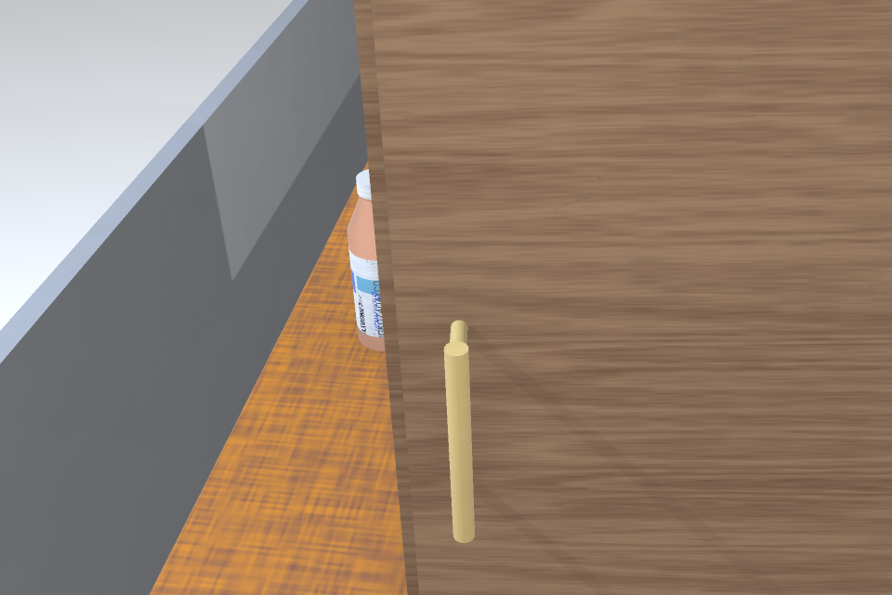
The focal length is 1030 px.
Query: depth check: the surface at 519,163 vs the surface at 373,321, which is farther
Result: the surface at 373,321
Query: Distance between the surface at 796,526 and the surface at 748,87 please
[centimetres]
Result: 25.3 centimeters
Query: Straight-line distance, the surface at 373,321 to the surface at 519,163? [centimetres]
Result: 46.8 centimeters
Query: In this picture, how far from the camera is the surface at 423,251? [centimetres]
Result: 45.6 centimeters
